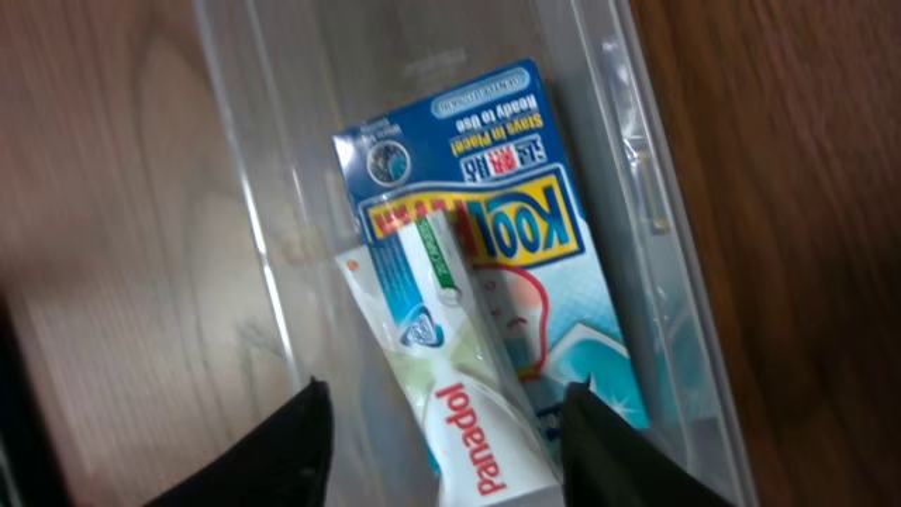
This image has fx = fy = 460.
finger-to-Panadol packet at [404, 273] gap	9.5 cm
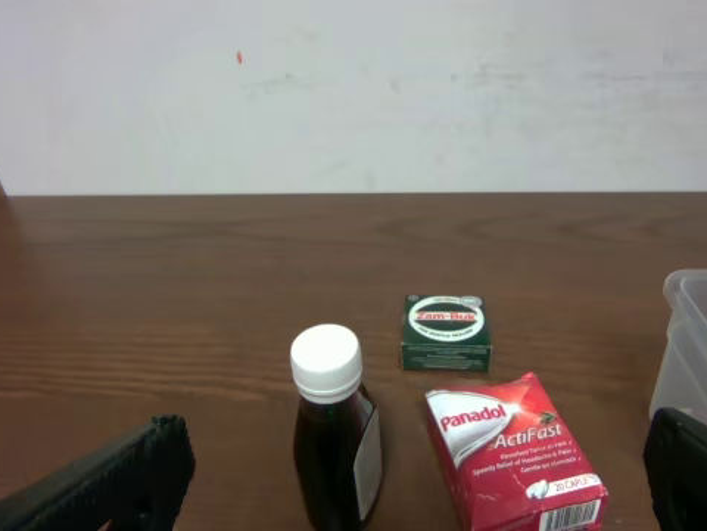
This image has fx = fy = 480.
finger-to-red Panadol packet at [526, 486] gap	16.1 cm
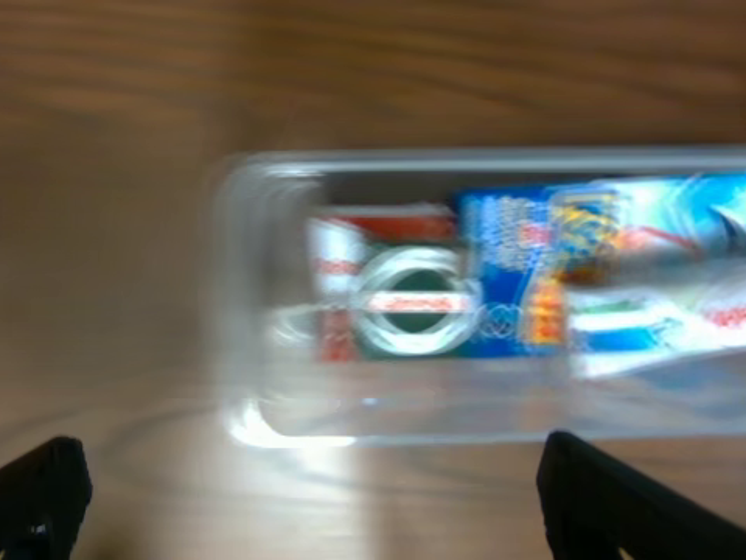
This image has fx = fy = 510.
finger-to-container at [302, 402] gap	24.4 cm
